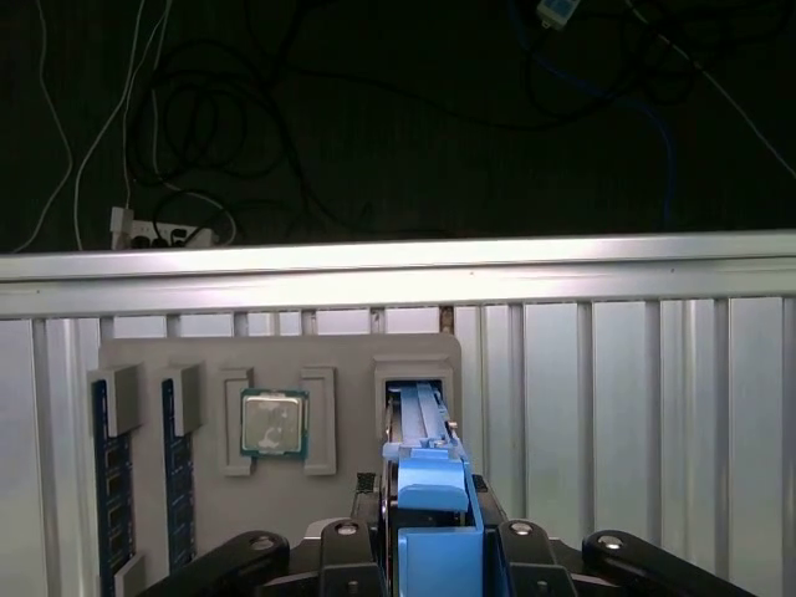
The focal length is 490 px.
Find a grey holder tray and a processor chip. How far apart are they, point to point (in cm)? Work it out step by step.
Grey holder tray: pixel (355, 355), depth ≈ 27.7 cm
Processor chip: pixel (275, 424), depth ≈ 26.7 cm
Difference in the image plane ≈ 5.6 cm
Depth difference = 27.7 − 26.7 = 1.0 cm
Straight-line distance = √(difference in the image plane² + depth difference²) = √(5.6² + 1.0²) = 5.7 cm
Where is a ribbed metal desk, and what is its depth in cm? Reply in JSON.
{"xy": [622, 412], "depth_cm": 28.5}
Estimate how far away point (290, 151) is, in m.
1.10
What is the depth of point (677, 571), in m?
0.10
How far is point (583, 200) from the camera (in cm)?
109.6
